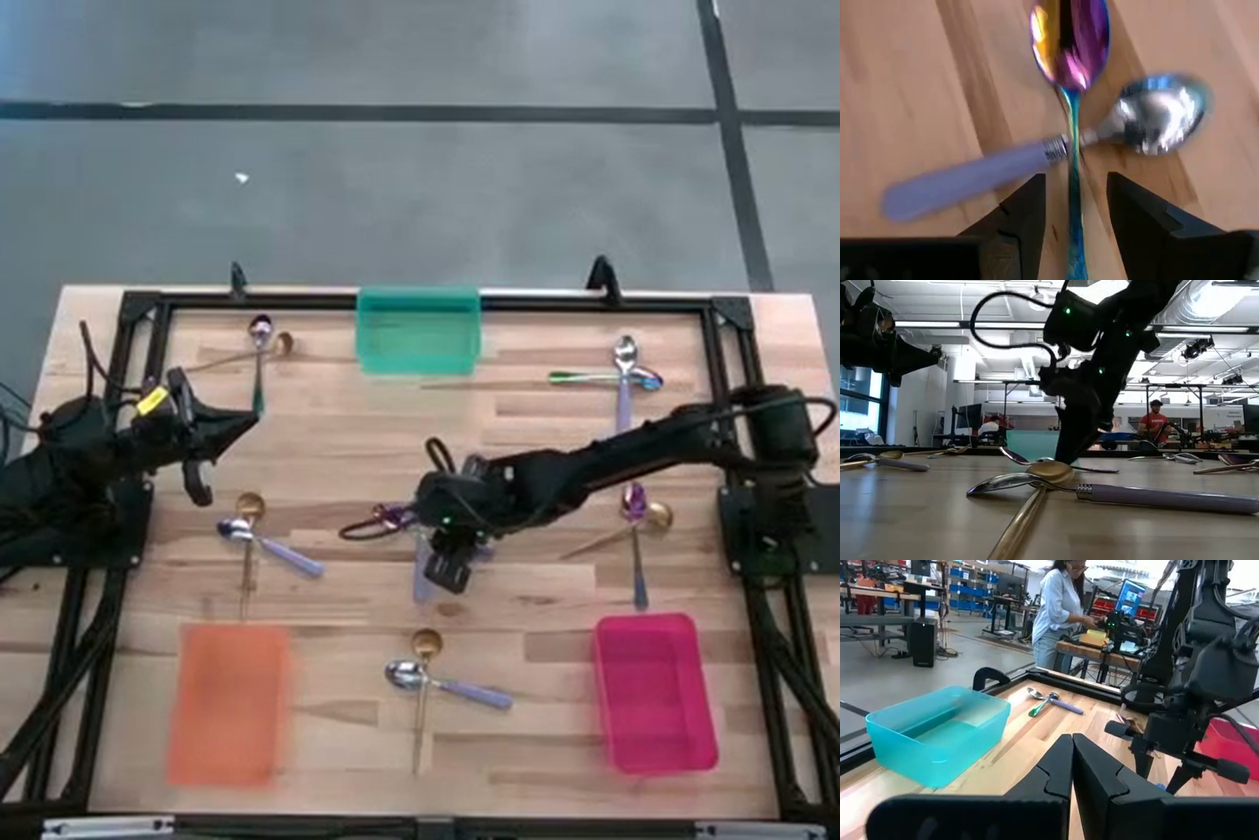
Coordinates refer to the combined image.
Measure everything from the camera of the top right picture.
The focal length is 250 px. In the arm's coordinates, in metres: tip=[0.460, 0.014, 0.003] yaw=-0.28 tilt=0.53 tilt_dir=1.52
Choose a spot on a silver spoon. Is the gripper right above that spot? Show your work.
Silver spoon: at (1141, 123)
Going straight down, the gripper lands at: (1078, 183)
Gap right in the picture ≈ 0.027 m
Gap up in the picture ≈ 0.025 m
Picture right, in the arm's axes = (cos(yaw), sin(yaw)) = (cos(-0.28), sin(-0.28)) = (0.961, -0.276)
Picture up, in the arm's axes = (-sin(yaw), cos(yaw)) = (0.276, 0.961)
Move = gap right × picture right + gap up × picture up = 0.027 × (0.961, -0.276) + 0.025 × (0.276, 0.961) = (0.033, 0.017) m
Goal = tip + move = (0.460, 0.014) + (0.033, 0.017) = (0.493, 0.031) m
Length of the move = √(0.033² + 0.017²) = 0.037 m
Lined up (within 0.02 m)? 0.037 ≥ 0.02, so no
